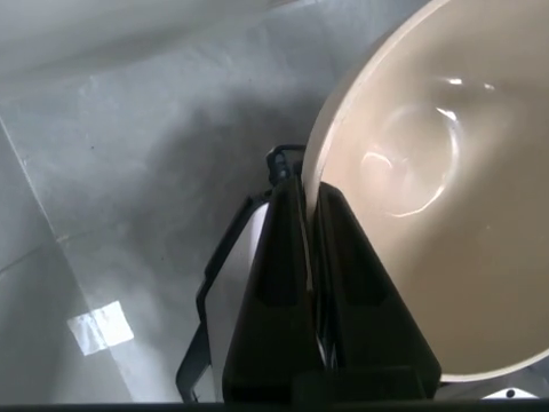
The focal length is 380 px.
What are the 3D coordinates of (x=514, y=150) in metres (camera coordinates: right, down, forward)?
(0.109, -0.025, 0.166)

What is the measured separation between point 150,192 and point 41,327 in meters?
0.265

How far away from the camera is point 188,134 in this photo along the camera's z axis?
0.647 m

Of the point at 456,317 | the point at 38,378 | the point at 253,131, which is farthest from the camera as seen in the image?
the point at 253,131

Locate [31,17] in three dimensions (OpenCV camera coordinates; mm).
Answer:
(-178, -138, 274)

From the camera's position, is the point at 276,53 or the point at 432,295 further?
the point at 276,53

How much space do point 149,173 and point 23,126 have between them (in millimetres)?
208

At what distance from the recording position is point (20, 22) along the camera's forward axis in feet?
0.909

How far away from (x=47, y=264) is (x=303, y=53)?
1.826 feet

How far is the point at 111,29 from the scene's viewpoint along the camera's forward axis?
0.352m

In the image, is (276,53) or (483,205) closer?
(483,205)

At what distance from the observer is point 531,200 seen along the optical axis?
165 mm

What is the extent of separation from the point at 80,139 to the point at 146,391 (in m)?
0.527

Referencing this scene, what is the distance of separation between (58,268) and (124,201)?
0.511 ft

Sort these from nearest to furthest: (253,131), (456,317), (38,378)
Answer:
(456,317)
(38,378)
(253,131)

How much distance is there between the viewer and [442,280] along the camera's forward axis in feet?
0.544

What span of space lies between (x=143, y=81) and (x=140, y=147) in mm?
107

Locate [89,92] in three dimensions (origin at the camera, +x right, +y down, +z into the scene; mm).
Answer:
(-301, -186, 609)

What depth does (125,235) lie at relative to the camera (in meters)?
0.675

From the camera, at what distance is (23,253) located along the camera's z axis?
55.8 centimetres

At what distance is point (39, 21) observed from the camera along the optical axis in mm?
285

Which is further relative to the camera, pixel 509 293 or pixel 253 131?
pixel 253 131

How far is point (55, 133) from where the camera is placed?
2.017 feet
